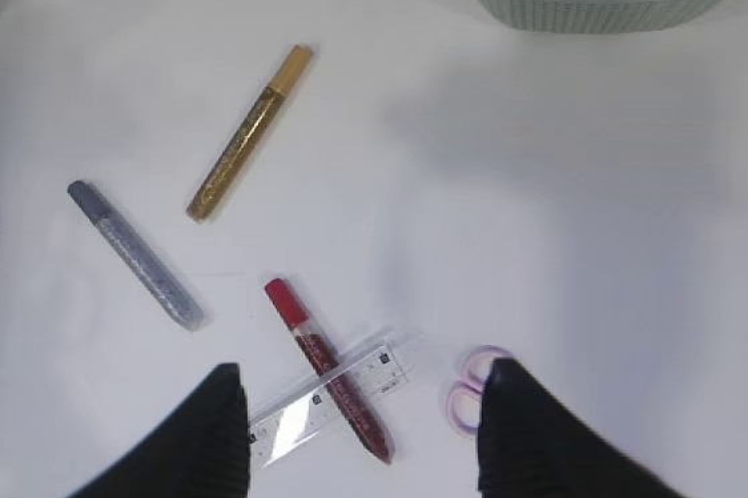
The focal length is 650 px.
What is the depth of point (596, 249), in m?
0.375
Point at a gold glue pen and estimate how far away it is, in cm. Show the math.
Pixel: (232, 161)
Edges: (193, 219), (306, 46)
Span in the image = √((306 - 193)² + (219 - 46)²) = 207 px
Actual span ≈ 13.2 cm
Depth = focal length · actual span / span in the image = 650 · 13.2 / 207 = 41.4 cm
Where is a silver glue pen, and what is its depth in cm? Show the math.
Pixel: (111, 224)
Edges: (74, 181), (197, 326)
Span in the image = √((197 - 74)² + (326 - 181)²) = 190 px
Actual span ≈ 13.1 cm
Depth = focal length · actual span / span in the image = 650 · 13.1 / 190 = 44.8 cm
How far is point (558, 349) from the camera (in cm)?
37.5
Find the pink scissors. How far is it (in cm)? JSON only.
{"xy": [477, 364], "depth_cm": 38.4}
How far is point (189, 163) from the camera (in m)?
0.437
